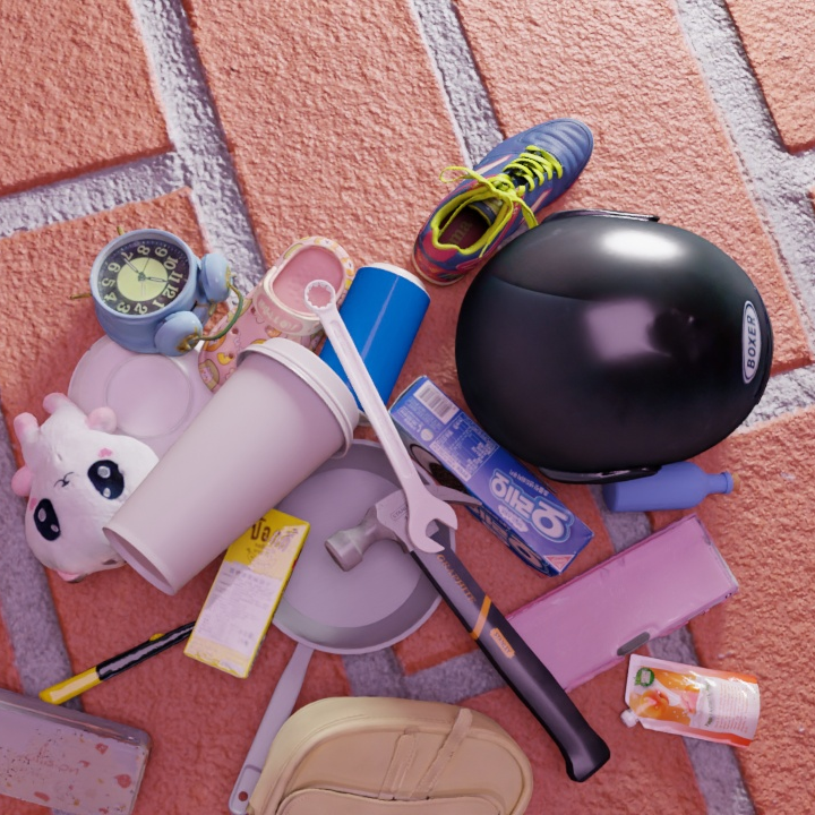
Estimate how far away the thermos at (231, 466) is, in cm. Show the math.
Opposite edges: (116, 551), (331, 369)
True size across the line of sight: about 24.4 cm
Size in the image = sqrt((331 - 116)^2 + (551 - 369)^2) = 282 px
Focal length: about 1040 px
Distance = focal length * true size / size in the image = 1040 * 24.4 / 282 = 90.0 cm
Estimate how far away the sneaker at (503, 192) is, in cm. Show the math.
Opposite edges: (413, 258), (590, 129)
True size across the line of sight: about 22.1 cm
Size in the image = sqrt((590 - 413)^2 + (258 - 129)^2) = 219 px
Distance = focal length * true size / size in the image = 1040 * 22.1 / 219 = 104.9 cm
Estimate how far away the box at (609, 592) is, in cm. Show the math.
Opposite edges: (535, 654), (718, 551)
True size across the line of sight: about 20.2 cm
Size in the image = sqrt((718 - 535)^2 + (654 - 551)^2) = 210 px
Distance = focal length * true size / size in the image = 1040 * 20.2 / 210 = 100.0 cm
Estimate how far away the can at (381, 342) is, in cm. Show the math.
Opposite edges: (399, 267), (345, 384)
True size across the line of sight: about 12.5 cm
Size in the image = sqrt((399 - 345)^2 + (384 - 267)^2) = 129 px
Distance = focal length * true size / size in the image = 1040 * 12.5 / 129 = 100.8 cm
